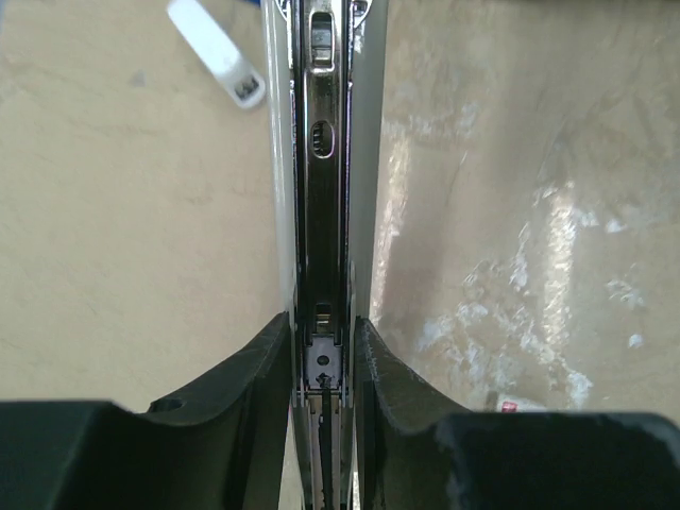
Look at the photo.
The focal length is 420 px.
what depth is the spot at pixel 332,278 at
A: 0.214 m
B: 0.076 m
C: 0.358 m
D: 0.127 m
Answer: D
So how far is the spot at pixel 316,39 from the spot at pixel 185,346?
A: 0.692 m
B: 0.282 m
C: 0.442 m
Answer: B
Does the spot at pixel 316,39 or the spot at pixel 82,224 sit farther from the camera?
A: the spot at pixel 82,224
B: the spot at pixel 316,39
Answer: A
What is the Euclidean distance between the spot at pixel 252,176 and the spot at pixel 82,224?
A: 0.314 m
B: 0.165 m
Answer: B
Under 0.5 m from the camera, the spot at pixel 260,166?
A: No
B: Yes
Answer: B
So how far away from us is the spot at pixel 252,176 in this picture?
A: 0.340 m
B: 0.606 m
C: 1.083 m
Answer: A
